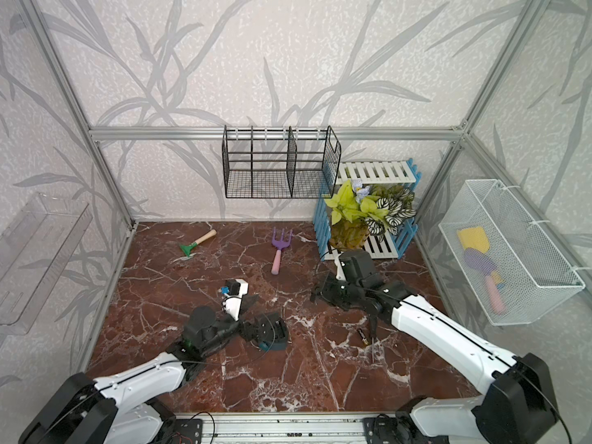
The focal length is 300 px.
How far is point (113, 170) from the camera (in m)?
1.08
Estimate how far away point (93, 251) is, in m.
1.03
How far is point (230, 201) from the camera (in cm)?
120.9
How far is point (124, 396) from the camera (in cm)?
47.2
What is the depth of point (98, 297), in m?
1.05
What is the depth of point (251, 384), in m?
0.83
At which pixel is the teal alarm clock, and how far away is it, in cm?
(270, 337), 87.4 cm
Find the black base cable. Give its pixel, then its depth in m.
(211, 443), 0.737 m
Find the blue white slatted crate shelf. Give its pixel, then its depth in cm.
(381, 172), 99.0 cm
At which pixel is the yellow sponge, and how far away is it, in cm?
(469, 236), 87.2 cm
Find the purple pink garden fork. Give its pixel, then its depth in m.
(279, 244), 1.155 m
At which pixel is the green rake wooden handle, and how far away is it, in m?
(188, 248), 1.143 m
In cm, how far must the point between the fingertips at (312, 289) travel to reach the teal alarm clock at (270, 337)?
18.9
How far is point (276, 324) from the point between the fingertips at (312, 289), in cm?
16.0
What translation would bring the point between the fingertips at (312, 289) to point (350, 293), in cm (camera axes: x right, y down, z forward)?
5.9, -1.3, -15.6
